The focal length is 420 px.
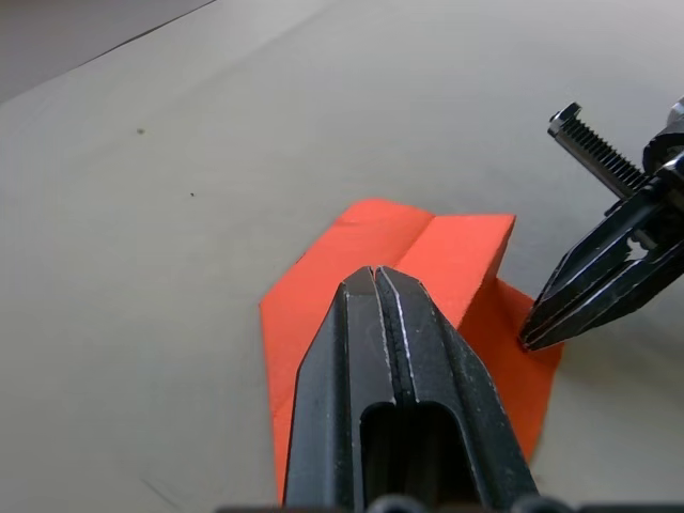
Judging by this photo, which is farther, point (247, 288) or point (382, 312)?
point (247, 288)

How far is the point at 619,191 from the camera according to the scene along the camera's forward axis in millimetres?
176

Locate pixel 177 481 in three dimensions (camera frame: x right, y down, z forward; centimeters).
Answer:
(-4.8, 6.7, 12.3)

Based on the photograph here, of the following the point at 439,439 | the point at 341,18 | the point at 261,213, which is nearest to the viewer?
the point at 439,439

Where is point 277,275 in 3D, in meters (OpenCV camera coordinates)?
(-0.026, 0.008, 0.171)

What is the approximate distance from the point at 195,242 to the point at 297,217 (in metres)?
0.045

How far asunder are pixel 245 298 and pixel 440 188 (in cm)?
11.4

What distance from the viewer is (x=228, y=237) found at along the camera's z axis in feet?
0.587

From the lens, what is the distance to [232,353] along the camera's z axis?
0.489 ft

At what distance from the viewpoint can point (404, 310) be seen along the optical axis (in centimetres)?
7.1

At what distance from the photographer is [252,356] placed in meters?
0.149

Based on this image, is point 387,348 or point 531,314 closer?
point 387,348

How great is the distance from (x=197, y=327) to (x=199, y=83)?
155 millimetres

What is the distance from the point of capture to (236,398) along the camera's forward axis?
0.458ft

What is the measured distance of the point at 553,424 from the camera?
15.4 cm

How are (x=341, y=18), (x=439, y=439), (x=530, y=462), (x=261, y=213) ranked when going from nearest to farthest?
(x=439, y=439) → (x=530, y=462) → (x=261, y=213) → (x=341, y=18)

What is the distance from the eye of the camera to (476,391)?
2.44 inches

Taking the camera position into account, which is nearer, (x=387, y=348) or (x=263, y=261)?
(x=387, y=348)

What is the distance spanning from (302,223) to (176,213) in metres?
0.055

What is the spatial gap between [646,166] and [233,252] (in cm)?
17.9

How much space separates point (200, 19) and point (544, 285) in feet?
0.897

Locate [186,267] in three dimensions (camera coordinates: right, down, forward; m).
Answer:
(-0.062, 0.005, 0.167)

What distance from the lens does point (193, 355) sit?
0.146 meters
